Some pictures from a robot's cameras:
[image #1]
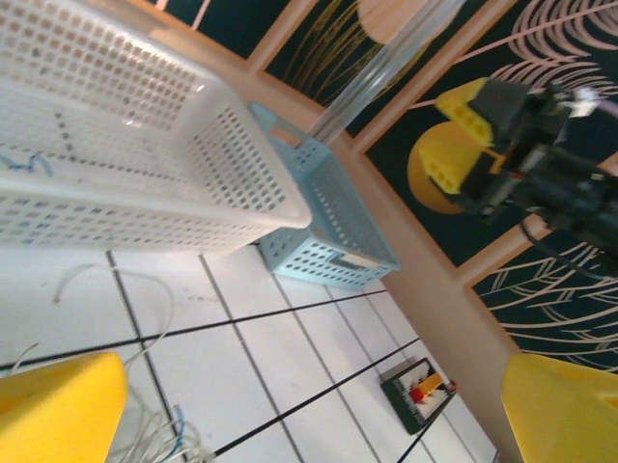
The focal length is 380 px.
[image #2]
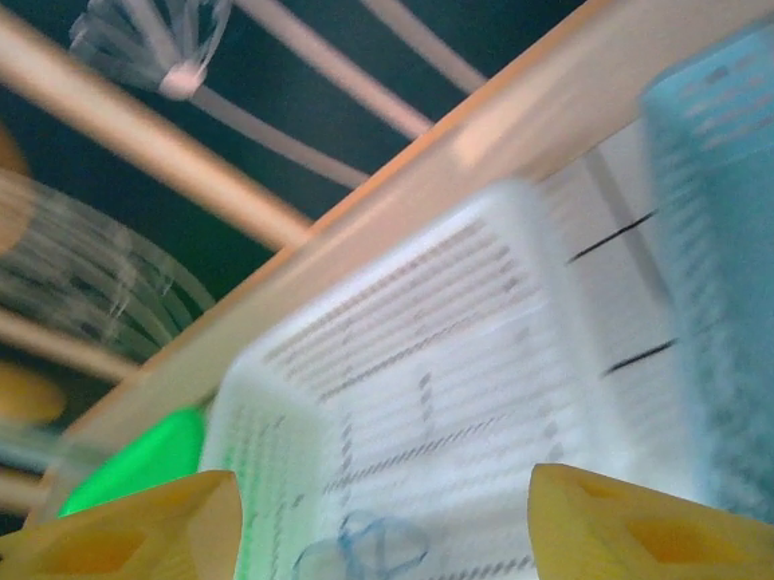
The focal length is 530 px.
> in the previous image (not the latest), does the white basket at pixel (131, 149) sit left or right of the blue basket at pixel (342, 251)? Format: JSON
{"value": "left"}
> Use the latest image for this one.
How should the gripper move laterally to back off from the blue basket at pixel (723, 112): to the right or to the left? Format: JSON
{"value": "left"}
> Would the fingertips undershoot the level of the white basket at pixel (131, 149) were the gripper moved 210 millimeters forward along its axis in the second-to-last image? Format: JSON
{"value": true}
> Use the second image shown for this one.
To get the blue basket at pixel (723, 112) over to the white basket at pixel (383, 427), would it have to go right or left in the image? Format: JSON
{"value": "left"}
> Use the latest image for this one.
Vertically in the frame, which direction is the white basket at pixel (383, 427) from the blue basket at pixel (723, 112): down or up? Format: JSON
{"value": "down"}
